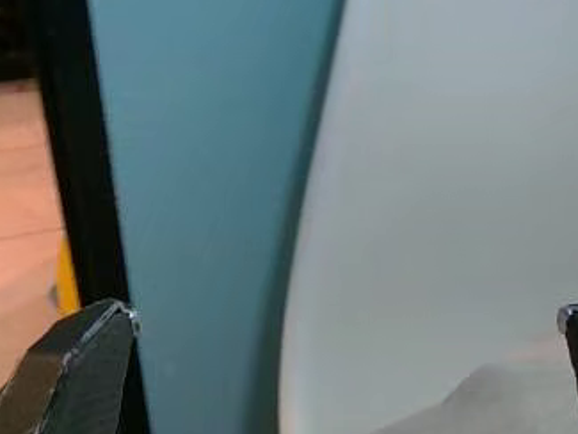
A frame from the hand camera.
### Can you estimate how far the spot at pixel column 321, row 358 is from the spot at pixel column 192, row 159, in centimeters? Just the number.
14.7

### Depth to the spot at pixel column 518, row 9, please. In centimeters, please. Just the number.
43.7

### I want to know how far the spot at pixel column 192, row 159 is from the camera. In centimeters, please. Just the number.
45.9

